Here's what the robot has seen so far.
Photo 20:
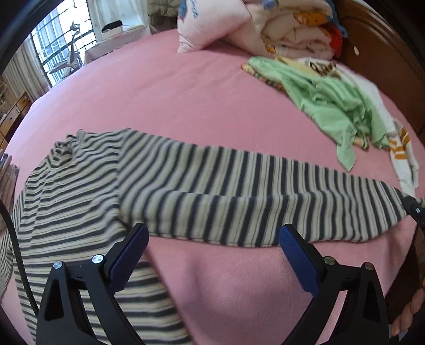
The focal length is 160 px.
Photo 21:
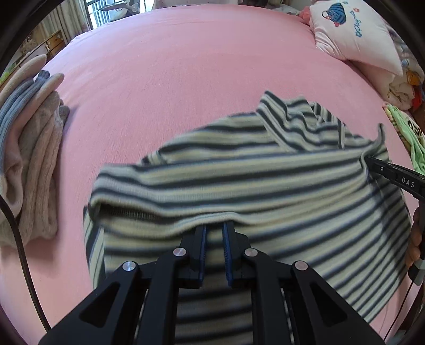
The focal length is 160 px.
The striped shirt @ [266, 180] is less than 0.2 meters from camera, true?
Yes.
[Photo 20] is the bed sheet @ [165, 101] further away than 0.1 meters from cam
Yes.
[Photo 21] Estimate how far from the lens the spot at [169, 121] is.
0.170 meters.
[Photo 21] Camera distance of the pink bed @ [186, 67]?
0.215 meters.
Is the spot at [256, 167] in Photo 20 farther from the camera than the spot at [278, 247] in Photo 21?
Yes.
